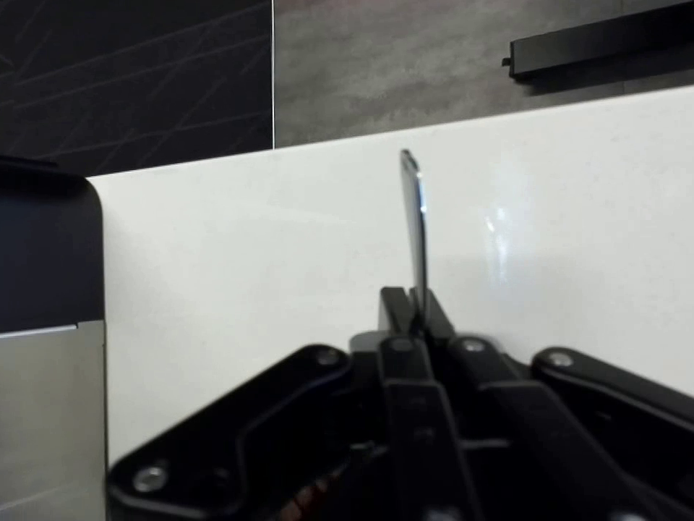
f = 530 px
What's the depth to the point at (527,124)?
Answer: I'd estimate 18 centimetres.
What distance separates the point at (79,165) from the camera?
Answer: Maybe 165 centimetres.
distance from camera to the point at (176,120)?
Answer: It's about 144 centimetres away.
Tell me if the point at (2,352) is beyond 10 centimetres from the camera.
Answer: yes
